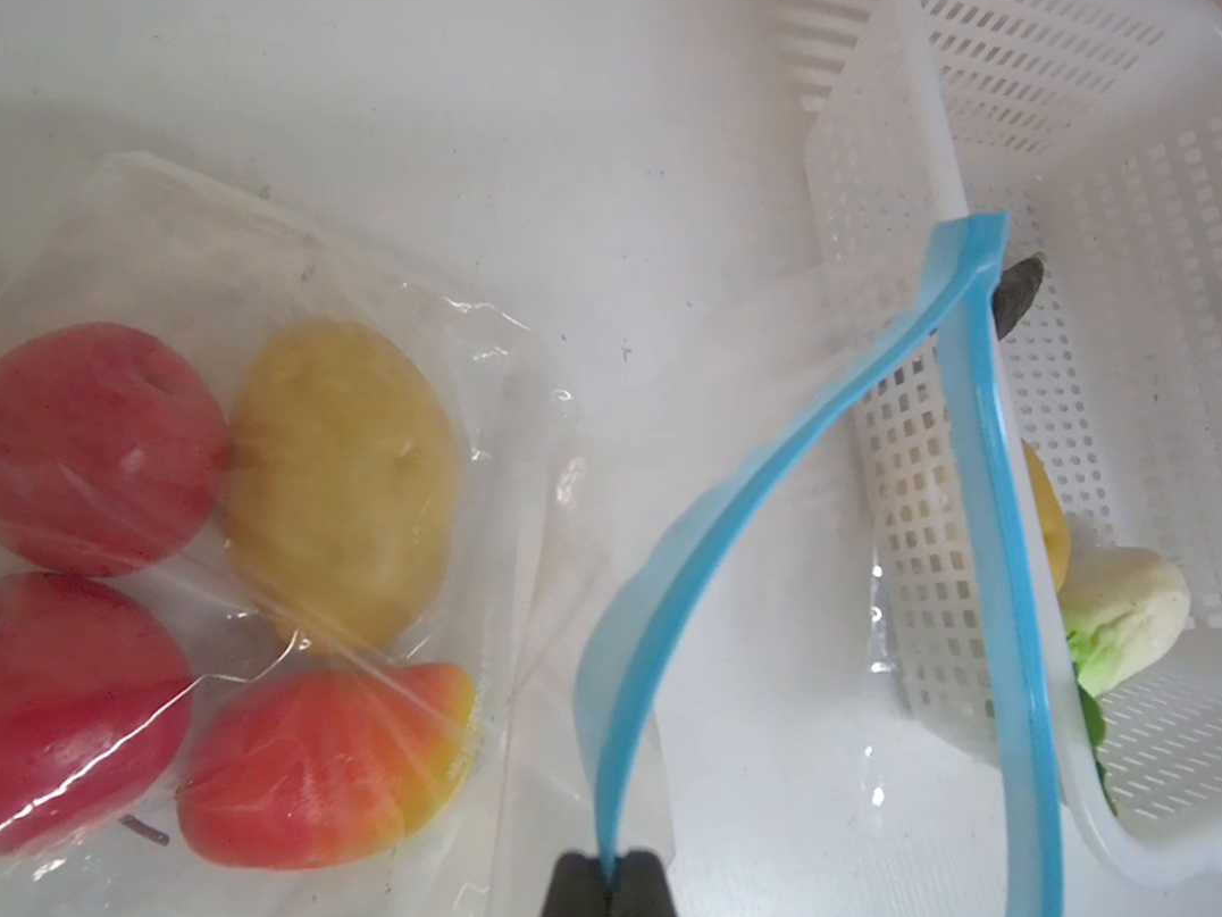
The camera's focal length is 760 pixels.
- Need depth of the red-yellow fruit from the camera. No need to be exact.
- approximately 202mm
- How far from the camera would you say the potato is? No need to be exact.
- approximately 217mm
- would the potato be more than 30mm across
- yes
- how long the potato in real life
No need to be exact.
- approximately 90mm
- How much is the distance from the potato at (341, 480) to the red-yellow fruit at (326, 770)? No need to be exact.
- approximately 74mm
